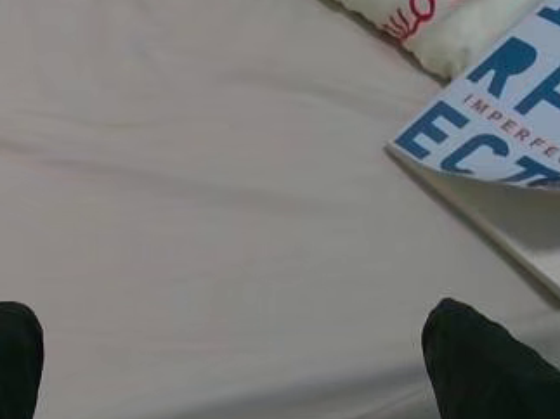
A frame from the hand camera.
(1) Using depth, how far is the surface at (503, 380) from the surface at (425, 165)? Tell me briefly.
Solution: 0.366 metres
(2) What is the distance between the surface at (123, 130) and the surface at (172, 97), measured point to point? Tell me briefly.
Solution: Best guess: 0.043 metres.
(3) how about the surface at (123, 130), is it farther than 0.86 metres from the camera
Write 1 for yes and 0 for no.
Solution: 0
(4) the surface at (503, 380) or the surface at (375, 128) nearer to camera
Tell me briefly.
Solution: The surface at (503, 380) is the nearer one.
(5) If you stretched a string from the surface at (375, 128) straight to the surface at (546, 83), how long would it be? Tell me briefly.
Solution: Best guess: 0.104 metres.
